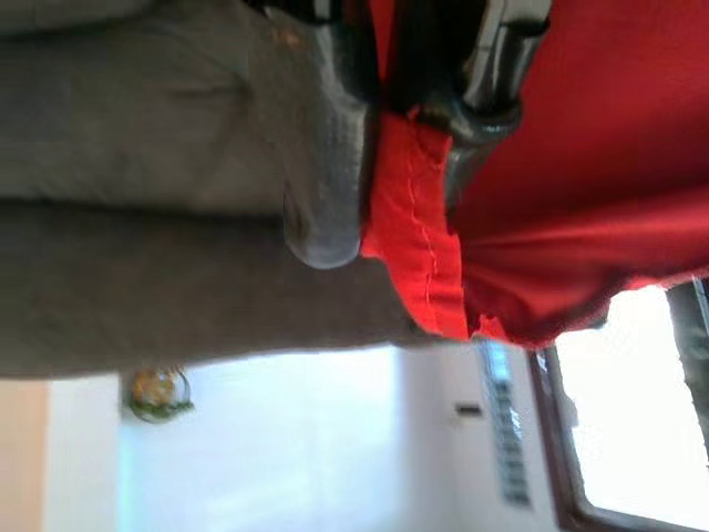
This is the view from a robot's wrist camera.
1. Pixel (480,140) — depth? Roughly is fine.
58 millimetres
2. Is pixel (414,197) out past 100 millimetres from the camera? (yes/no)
No
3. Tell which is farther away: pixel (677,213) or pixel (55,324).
Pixel (55,324)
